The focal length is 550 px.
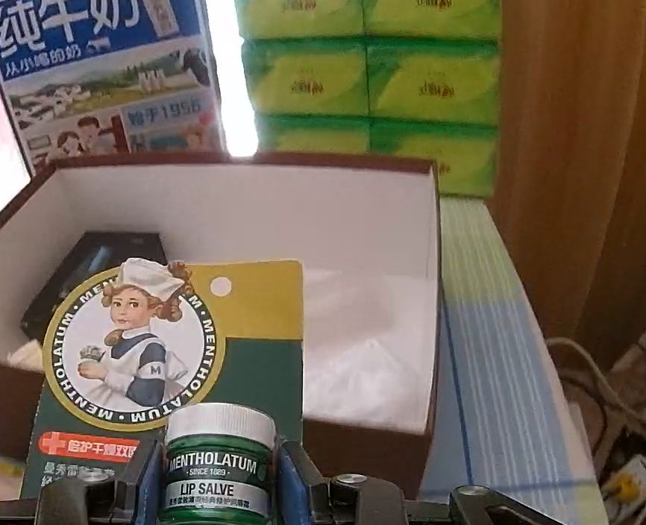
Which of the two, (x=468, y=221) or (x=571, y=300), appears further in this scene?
(x=571, y=300)

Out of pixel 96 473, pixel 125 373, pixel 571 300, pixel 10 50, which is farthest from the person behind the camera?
pixel 571 300

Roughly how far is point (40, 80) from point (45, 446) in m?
0.462

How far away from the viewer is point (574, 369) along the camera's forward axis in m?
0.832

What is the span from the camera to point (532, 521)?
7.9 centimetres

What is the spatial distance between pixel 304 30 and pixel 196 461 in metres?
0.484

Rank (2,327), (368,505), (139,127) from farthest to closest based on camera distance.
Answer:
(139,127) → (2,327) → (368,505)

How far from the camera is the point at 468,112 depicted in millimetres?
528

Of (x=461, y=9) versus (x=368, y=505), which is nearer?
(x=368, y=505)

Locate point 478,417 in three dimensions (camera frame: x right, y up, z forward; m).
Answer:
(0.111, -0.105, 0.369)

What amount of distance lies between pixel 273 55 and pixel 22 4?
25.4cm

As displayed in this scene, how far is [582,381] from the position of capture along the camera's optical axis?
801mm

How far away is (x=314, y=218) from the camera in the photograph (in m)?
0.463

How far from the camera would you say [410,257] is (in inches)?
18.46

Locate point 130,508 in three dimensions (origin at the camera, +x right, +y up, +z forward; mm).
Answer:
(-33, -43, 87)

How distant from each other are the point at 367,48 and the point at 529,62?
234 millimetres

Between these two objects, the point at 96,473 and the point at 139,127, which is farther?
the point at 139,127

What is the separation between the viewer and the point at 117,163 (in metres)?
0.459

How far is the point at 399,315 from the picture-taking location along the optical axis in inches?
17.66

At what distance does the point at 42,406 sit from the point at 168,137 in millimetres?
458

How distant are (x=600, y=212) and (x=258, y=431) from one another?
0.767 meters

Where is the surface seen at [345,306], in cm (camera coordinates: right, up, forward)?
(1.8, -3.6, 45.6)

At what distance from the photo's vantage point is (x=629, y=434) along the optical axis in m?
0.683
